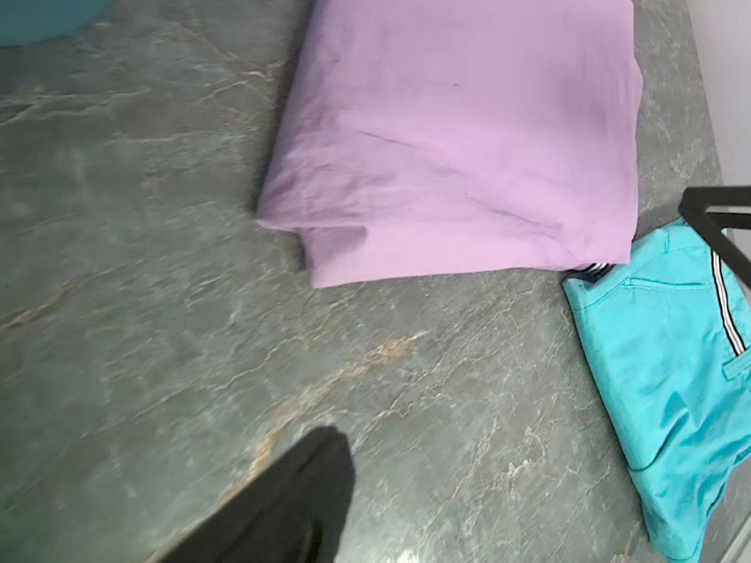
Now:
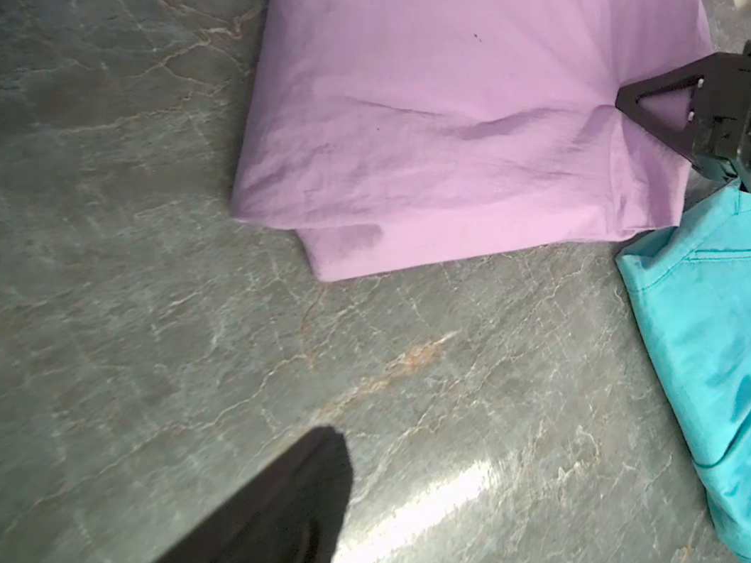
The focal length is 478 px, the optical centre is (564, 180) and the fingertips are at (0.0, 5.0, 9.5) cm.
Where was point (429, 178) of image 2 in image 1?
[407, 196]
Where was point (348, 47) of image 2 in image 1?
[349, 90]
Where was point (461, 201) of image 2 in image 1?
[431, 218]
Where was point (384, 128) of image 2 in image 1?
[374, 154]
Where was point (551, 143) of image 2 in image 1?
[506, 180]
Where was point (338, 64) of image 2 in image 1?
[341, 102]
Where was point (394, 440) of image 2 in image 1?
[370, 419]
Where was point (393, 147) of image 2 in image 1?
[380, 169]
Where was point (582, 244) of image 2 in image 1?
[533, 269]
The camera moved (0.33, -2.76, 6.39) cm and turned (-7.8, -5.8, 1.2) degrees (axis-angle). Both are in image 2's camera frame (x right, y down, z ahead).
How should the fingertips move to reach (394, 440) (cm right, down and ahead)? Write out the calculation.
Same point in image 1: (370, 419)
Lens distortion: small
With the camera's turn undone = (370, 419) rotated by (7.8, 5.8, -1.2) degrees = (437, 339)
Disparity in y = 339 − 440 = -101 px
Pixels from centre = 339 − 180 = 159 px
Depth = (focal length × move down − pixels from centre × move ahead) / disparity = (478 × (-2.76) − 159 × 6.39) / (-101) = (-1319.28 − 1016.01) / (-101) = -2335.29 / (-101) = 23.1 cm
Right of the camera ≈ -8.3 cm
Down from the camera ≈ 11.7 cm
Offset = (right, down, depth) − fingertips = (-8.3, 11.7, 23.1) − (0.0, 5.0, 9.5) = (-8.3, 6.7, 13.6) cm
If I closed now, would that point be between the fingertips? no
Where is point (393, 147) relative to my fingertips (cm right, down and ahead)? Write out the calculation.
Same point in image 1: (380, 169)
Lens distortion: small
With the camera's turn undone = (380, 169) rotated by (7.8, 5.8, -1.2) degrees = (431, 108)
Disparity in y = 108 − 147 = -39 px
Pixels from centre = 108 − 180 = -72 px
Depth = (focal length × move down − pixels from centre × move ahead) / disparity = (478 × (-2.76) − (-72) × 6.39) / (-39) = (-1319.28 − (-460.08)) / (-39) = -859.2 / (-39) = 22.0 cm
Right of the camera = (x − centre x) × depth / focal length = (393 − 564) × 22.0 / 478 = -7.9 cm
Down from the camera = (y − centre y) × depth / focal length = (147 − 180) × 22.0 / 478 = -1.5 cm
Offset = (right, down, depth) − fingertips = (-7.9, -1.5, 22.0) − (0.0, 5.0, 9.5) = (-7.9, -6.5, 12.5) cm
If I closed now, would that point be between the fingertips? no
